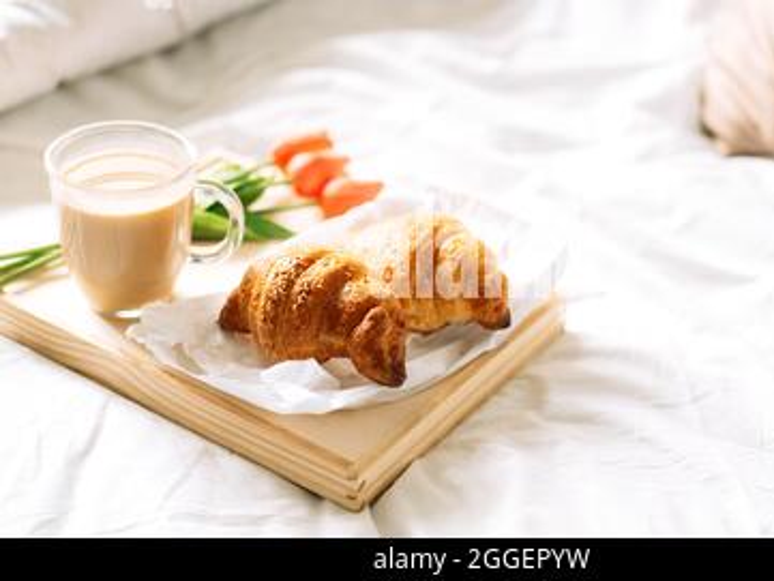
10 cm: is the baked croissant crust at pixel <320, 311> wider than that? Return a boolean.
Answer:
False
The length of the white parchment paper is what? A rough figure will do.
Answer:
26 cm
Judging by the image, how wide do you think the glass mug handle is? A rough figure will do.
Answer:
4 cm
